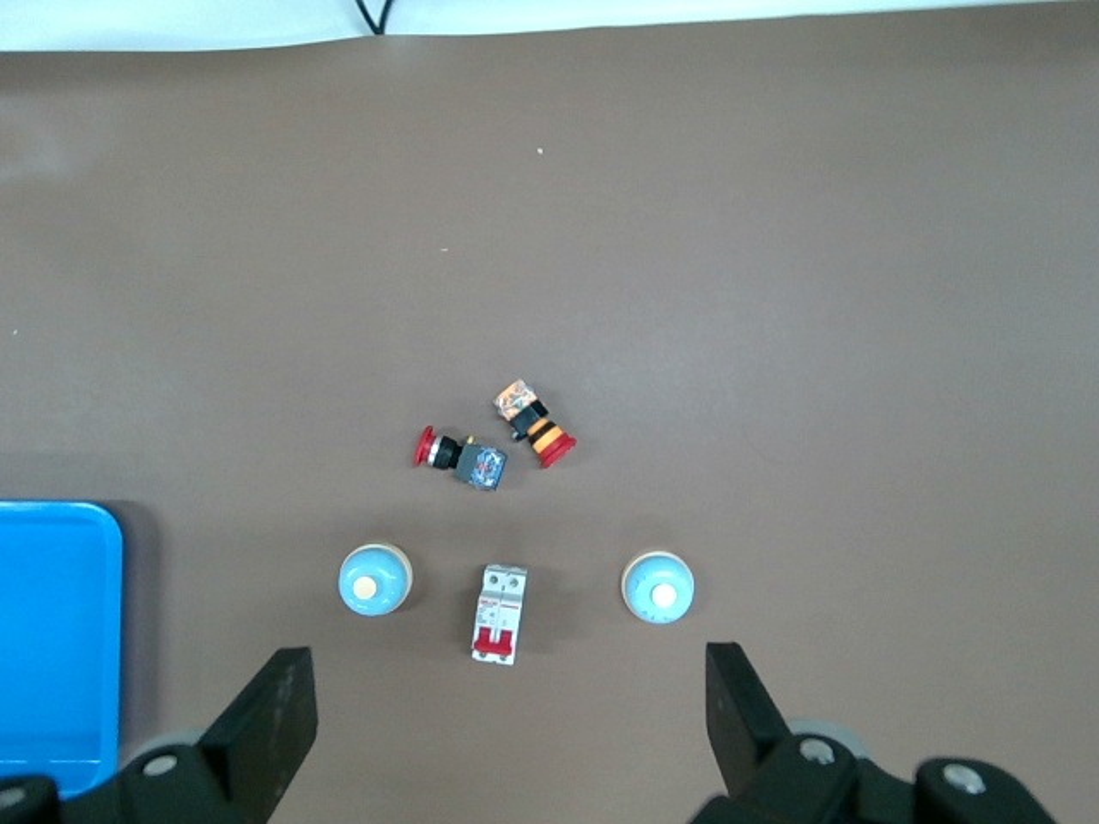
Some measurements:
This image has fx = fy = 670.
How wide should I open the fingers to get around the bells?
Answer: Close to 6.2 cm.
How far off is the bells from whoever took this picture?
Answer: 56.4 cm from the camera.
